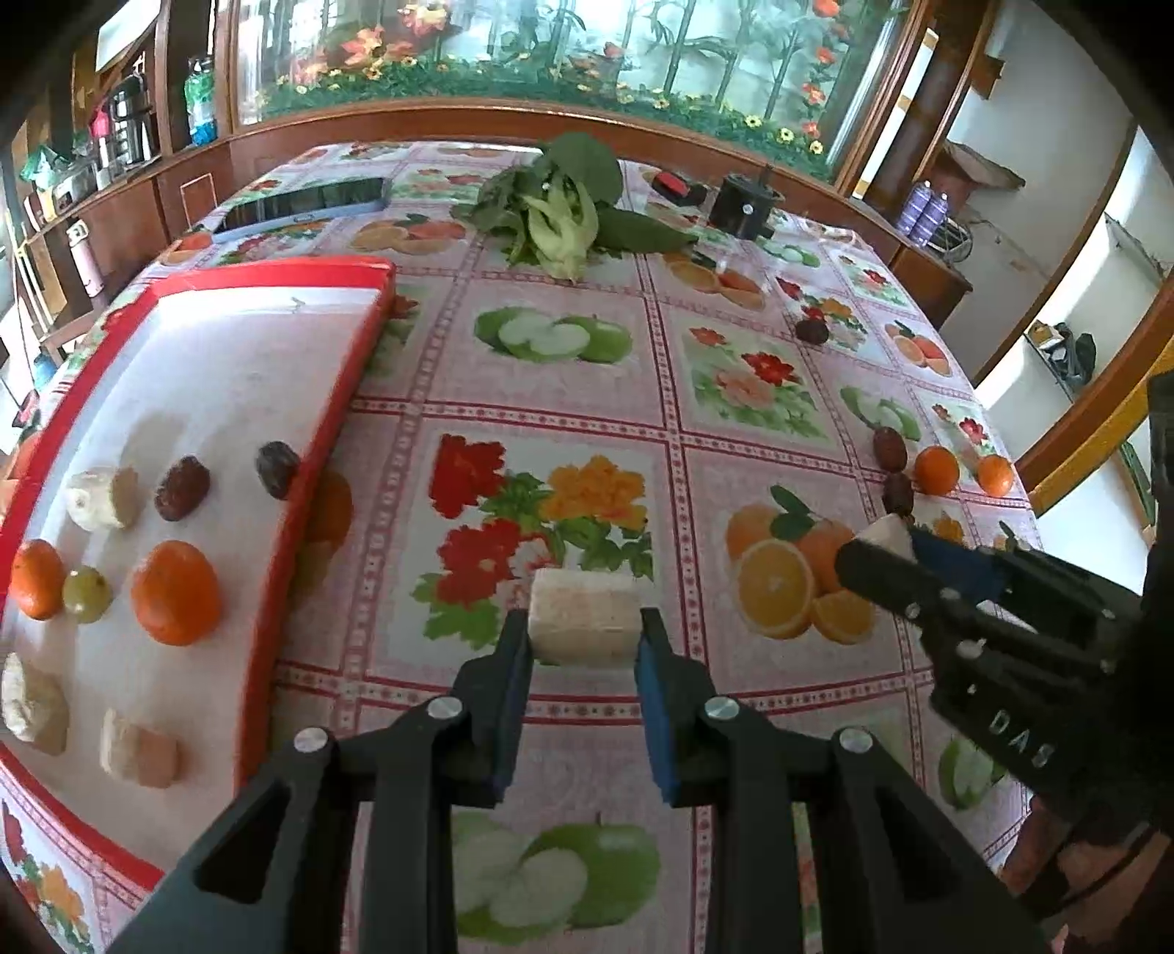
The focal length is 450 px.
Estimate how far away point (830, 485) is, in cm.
21.8
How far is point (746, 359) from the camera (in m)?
0.259
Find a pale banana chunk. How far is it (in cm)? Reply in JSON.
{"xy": [585, 618], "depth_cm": 10.5}
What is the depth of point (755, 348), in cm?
27.0
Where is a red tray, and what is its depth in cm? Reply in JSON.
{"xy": [323, 440], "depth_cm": 14.5}
